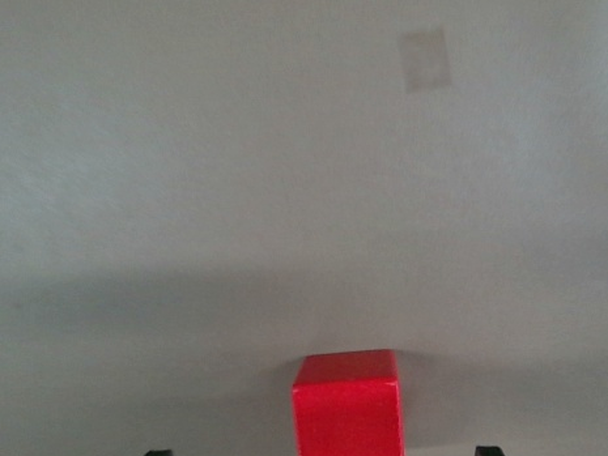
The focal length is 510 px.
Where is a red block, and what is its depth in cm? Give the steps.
Pixel: (348, 417)
Edges: (293, 422), (403, 413)
Size in pixels = sqrt((403 - 293)**2 + (422 - 413)**2) = 110 px
Actual size ~ 5.0 cm
Distance = focal length * actual size / size in pixels = 510 * 5.0 / 110 = 23.2 cm
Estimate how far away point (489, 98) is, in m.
0.259
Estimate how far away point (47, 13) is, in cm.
25.5
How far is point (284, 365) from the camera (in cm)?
27.6
